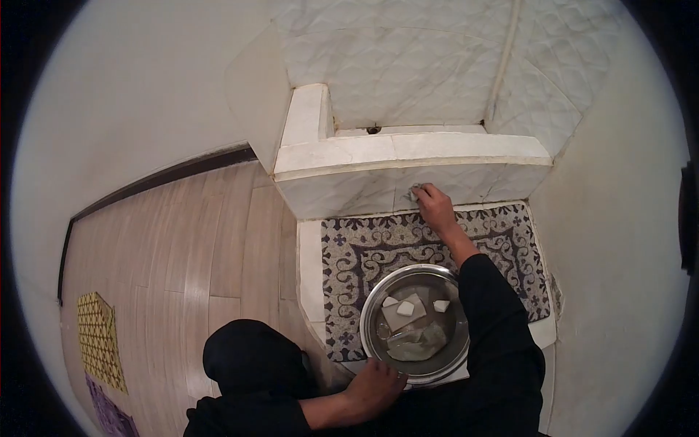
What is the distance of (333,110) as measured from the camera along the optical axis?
781 mm

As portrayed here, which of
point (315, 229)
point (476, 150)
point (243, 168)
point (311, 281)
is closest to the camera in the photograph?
point (476, 150)

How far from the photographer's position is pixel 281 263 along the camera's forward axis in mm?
717

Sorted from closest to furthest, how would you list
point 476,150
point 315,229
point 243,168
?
point 476,150
point 315,229
point 243,168

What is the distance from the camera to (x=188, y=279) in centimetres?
68.3

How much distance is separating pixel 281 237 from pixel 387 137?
48.9 cm

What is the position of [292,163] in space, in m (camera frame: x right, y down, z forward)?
(-0.139, -0.126, 0.493)

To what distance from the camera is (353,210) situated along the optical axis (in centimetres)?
63.7

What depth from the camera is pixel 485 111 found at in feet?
2.433

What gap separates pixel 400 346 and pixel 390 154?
44.6 cm

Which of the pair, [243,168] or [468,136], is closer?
[468,136]

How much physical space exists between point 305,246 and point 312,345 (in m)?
0.301

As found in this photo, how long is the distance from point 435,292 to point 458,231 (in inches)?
6.81

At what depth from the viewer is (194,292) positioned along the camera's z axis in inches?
25.93

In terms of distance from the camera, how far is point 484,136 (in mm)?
499

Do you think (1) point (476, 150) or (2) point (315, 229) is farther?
(2) point (315, 229)

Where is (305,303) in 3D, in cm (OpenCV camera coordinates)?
(-12.6, 22.6, 55.5)

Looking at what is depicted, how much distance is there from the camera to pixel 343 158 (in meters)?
0.481

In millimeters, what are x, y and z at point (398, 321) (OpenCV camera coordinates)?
(107, 246, 485)

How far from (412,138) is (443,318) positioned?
1.481 ft

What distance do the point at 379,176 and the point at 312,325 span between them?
1.341 ft

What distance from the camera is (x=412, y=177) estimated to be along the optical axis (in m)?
0.520

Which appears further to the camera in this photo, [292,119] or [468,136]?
[292,119]
